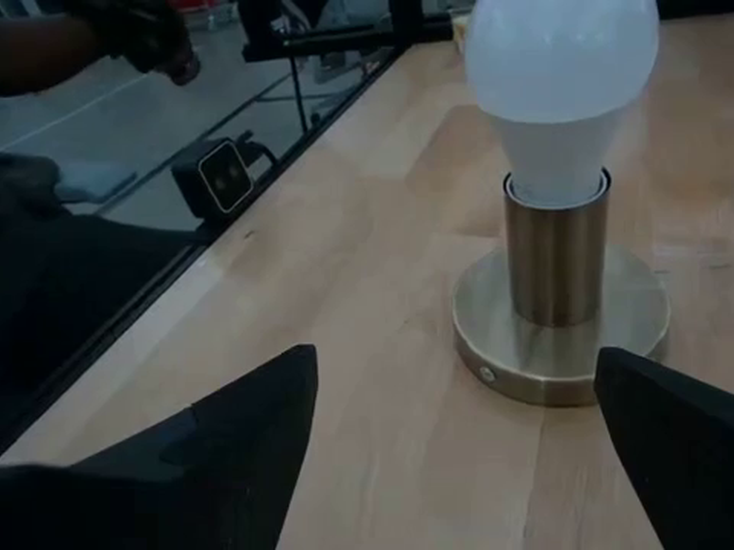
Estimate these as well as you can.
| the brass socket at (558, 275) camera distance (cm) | 20.0 |
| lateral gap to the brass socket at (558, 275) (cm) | right by 4.9 |
